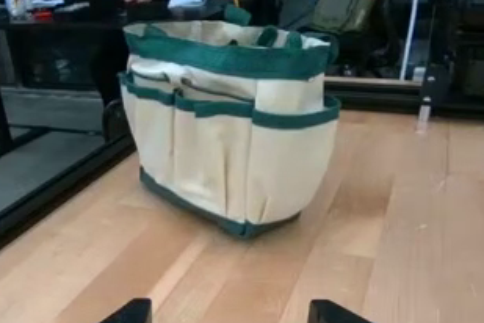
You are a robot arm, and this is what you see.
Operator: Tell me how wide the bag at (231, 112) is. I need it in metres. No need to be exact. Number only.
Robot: 0.17
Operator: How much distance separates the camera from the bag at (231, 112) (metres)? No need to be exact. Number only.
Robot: 0.35
